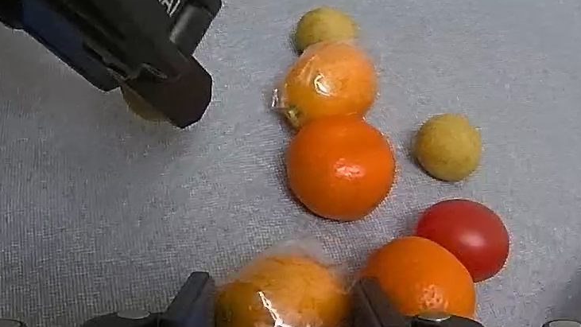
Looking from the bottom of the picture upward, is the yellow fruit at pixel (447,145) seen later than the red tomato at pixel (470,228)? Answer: Yes.
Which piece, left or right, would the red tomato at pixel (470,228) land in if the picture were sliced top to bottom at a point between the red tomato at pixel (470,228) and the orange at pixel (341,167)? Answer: Right.
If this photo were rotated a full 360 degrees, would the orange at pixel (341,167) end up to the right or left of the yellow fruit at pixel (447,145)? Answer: Left.
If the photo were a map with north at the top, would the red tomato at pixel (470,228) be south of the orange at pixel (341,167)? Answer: Yes.
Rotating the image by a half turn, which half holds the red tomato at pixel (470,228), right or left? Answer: Left.
